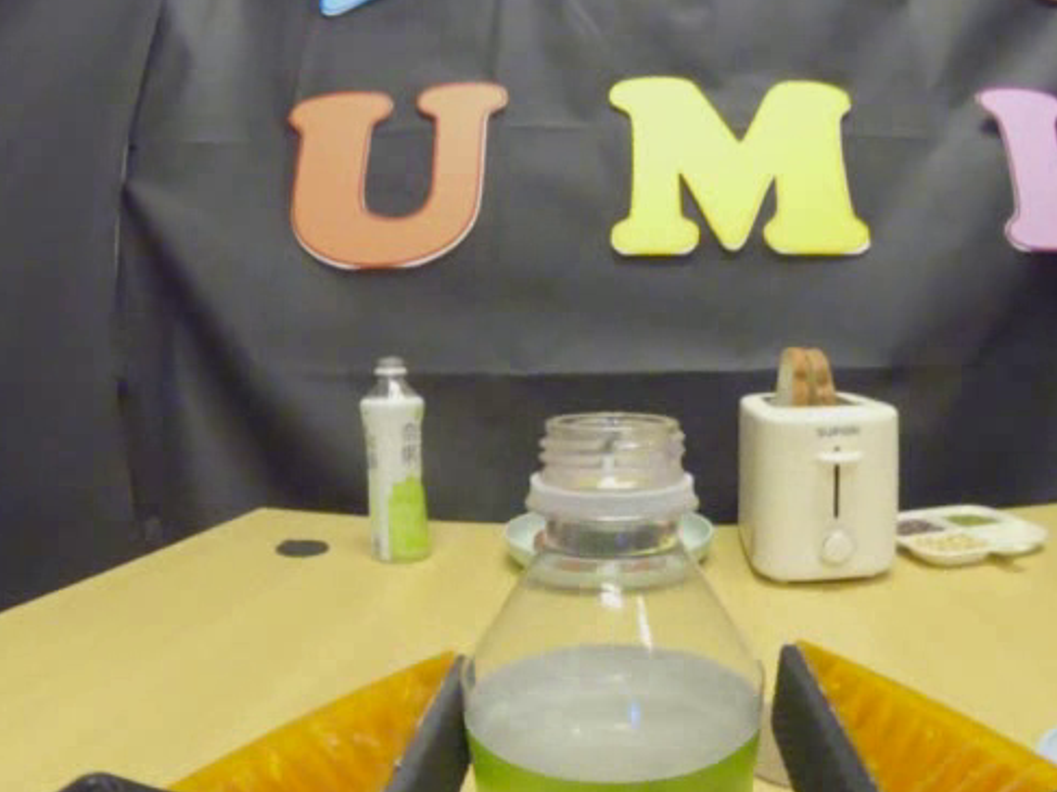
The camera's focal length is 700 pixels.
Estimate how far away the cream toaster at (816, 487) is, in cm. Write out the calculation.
True span ~ 13.6 cm
Edges: (741, 487), (897, 487)
Apparent span = 897 - 741 = 156 px
Distance from the camera = focal length * true span / apparent span = 700 * 13.6 / 156 = 61.0 cm
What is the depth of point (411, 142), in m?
0.885
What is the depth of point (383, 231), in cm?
87.7
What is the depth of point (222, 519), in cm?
84.2
